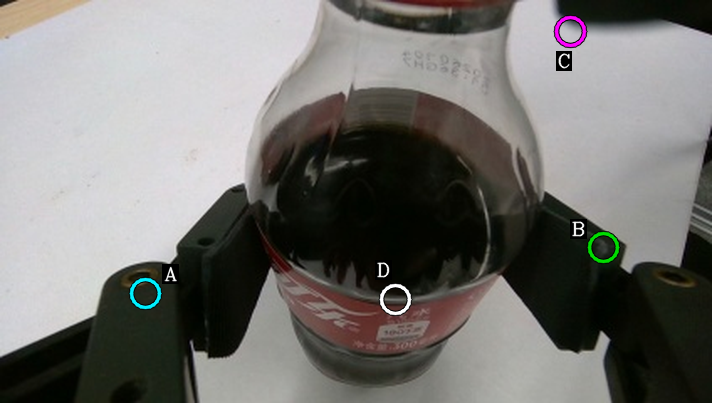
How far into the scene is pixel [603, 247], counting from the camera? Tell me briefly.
0.075 meters from the camera.
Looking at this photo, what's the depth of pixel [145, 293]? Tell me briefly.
Maybe 0.066 meters.
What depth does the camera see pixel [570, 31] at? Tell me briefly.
About 0.327 meters.
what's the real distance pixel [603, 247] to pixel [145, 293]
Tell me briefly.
roughly 0.091 meters
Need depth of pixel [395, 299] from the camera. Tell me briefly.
Estimated at 0.073 meters.
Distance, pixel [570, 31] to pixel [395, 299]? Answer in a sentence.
The distance is about 0.359 meters.
